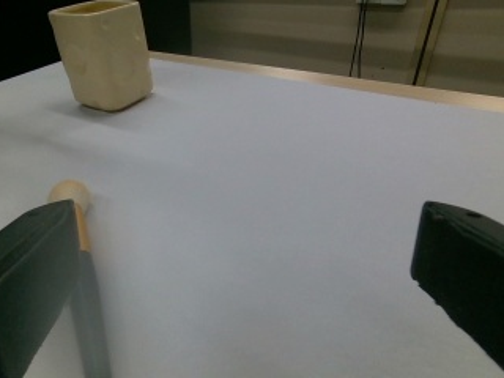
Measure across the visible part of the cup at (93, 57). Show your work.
Physical span ≈ 9.6 cm
Opposite edges: (63, 64), (146, 47)
Apparent span = √((146 - 63)² + (64 - 47)²) = 85 px
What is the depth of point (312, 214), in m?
0.23
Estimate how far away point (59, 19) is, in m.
0.36
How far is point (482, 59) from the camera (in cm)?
119.5
